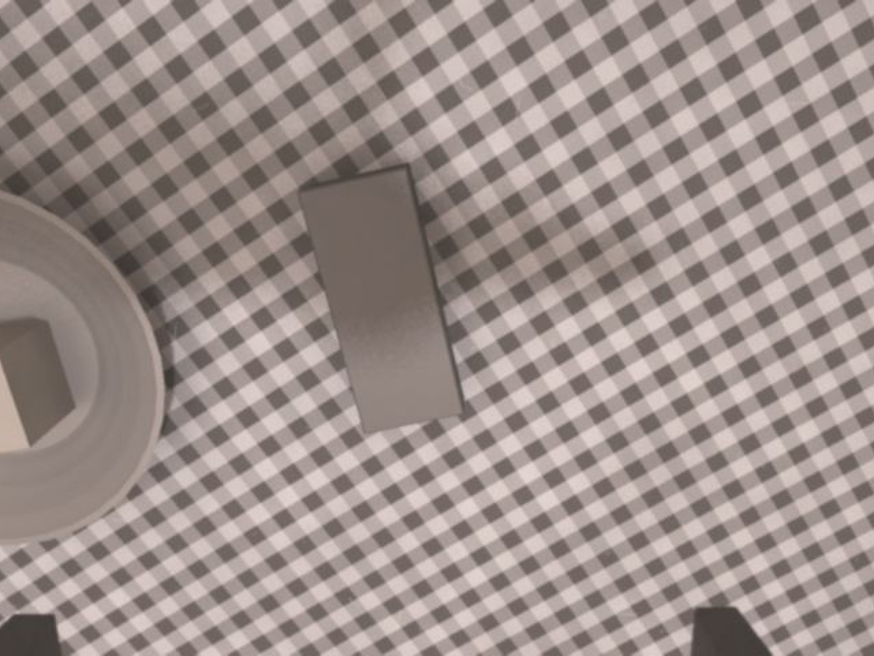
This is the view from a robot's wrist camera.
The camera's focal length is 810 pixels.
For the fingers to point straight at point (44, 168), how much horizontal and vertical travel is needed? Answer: left 14.6 cm, up 5.7 cm
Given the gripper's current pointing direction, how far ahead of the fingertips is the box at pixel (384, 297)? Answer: 18.8 cm
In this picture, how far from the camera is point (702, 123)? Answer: 31.0 cm
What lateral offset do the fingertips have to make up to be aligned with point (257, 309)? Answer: left 6.7 cm
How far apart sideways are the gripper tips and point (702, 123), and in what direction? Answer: right 10.9 cm
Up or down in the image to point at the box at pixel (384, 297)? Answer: up
